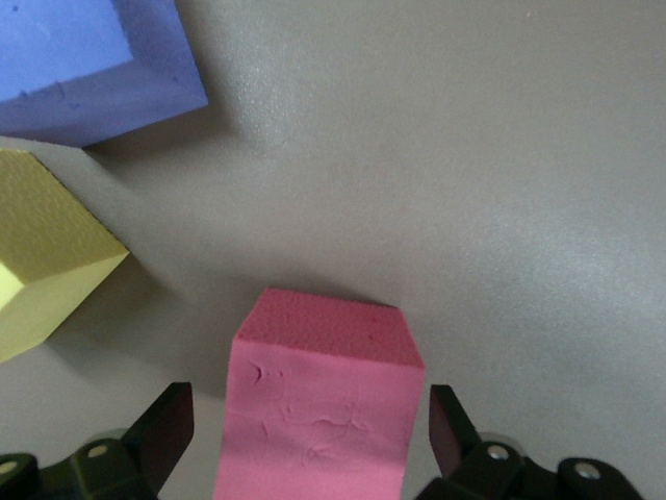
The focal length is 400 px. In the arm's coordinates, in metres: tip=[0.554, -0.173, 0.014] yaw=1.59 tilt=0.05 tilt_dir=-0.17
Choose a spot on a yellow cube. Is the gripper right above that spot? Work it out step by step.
Yellow cube: at (48, 256)
Going straight down, the gripper lands at: (310, 407)
Gap right in the image ≈ -0.085 m
Gap up in the image ≈ 0.067 m
Image right, in the arm's axes = (cos(yaw), sin(yaw)) = (cos(1.59), sin(1.59)) = (-0.019, 1.000)
Image up, in the arm's axes = (-sin(yaw), cos(yaw)) = (-1.000, -0.019)
Move = gap right · image right + gap up · image up = -0.085 · (-0.019, 1.000) + 0.067 · (-1.000, -0.019) = (-0.065, -0.086) m
Goal = tip + move = (0.554, -0.173) + (-0.065, -0.086) = (0.489, -0.259) m
Distance to move = √((-0.065)² + (-0.086)²) = 0.108 m
Lined up (within 0.02 m)? 0.108 ≥ 0.02, so no
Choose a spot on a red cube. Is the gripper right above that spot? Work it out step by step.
Red cube: at (318, 413)
Going straight down, the gripper lands at: (310, 407)
Gap right in the image ≈ 0.005 m
Gap up in the image ≈ 0.020 m
Image right, in the arm's axes = (cos(yaw), sin(yaw)) = (cos(1.59), sin(1.59)) = (-0.019, 1.000)
Image up, in the arm's axes = (-sin(yaw), cos(yaw)) = (-1.000, -0.019)
Move = gap right · image right + gap up · image up = 0.005 · (-0.019, 1.000) + 0.020 · (-1.000, -0.019) = (-0.020, 0.005) m
Goal = tip + move = (0.554, -0.173) + (-0.020, 0.005) = (0.534, -0.168) m
Distance to move = √((-0.020)² + 0.005²) = 0.021 m
Lined up (within 0.02 m)? 0.021 ≥ 0.02, so no
